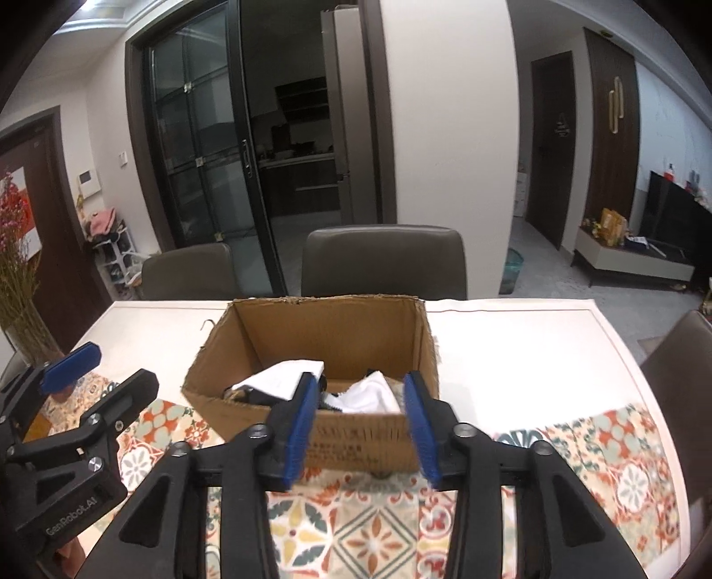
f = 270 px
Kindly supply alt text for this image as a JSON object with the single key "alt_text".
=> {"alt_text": "Black gripper jaws with blue pads in front of an open cardboard box on a dining table in a home"}
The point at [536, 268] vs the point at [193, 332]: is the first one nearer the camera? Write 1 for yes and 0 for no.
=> 0
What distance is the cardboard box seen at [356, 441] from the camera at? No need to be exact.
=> The distance from the camera to the cardboard box seen at [356, 441] comes out to 0.21 m.
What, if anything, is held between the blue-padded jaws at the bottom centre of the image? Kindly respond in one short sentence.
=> The jaws appear to be open and holding nothing.
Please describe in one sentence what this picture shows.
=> An open cardboard box containing white and dark items sits on a dining table with a patterned tile-style covering, with black gripper jaws in the foreground and a home interior behind.
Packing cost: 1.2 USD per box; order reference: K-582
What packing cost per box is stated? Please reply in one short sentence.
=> The stated packing cost is 1.2 USD per box.
